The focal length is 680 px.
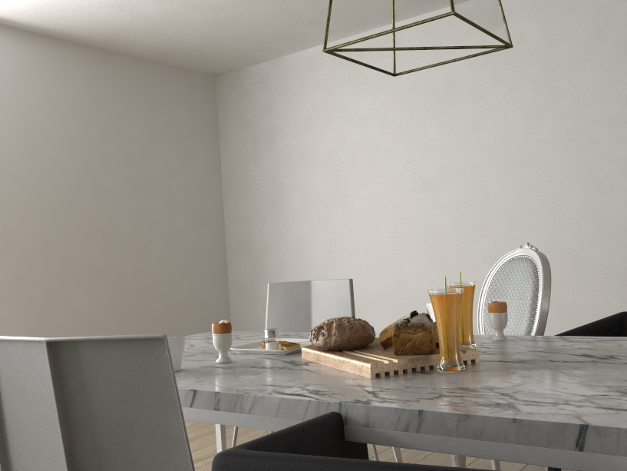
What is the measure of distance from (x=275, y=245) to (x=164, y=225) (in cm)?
85

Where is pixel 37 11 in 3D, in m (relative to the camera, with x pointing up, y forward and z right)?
(1.31, 3.98, -1.61)

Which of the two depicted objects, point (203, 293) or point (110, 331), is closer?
point (110, 331)

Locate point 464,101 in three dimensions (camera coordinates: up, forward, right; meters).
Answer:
(0.84, 4.30, 0.95)

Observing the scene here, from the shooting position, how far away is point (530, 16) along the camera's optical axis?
13.3ft

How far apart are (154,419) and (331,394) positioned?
0.38 metres

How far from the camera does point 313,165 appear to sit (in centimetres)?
502

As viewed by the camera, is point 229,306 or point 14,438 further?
point 229,306

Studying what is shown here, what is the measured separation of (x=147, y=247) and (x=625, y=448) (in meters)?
4.34

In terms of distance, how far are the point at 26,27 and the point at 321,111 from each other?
2.02m

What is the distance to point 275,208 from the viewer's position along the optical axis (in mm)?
5238

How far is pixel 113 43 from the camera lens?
4.62 m

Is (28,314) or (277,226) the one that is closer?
(28,314)

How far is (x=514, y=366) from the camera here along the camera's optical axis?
1370 millimetres

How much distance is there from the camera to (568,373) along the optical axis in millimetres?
1269

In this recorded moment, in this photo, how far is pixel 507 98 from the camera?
4140 millimetres

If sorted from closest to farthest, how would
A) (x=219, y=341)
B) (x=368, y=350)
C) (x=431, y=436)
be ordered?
1. (x=431, y=436)
2. (x=368, y=350)
3. (x=219, y=341)

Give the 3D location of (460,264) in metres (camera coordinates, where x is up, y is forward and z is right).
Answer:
(-0.19, 4.33, 0.93)

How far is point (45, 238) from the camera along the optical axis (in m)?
4.27

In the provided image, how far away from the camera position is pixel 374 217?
15.5 ft

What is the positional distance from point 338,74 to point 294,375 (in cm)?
373

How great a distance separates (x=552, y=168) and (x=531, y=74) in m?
0.58

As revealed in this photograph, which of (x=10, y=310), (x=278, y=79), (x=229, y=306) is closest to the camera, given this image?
(x=10, y=310)
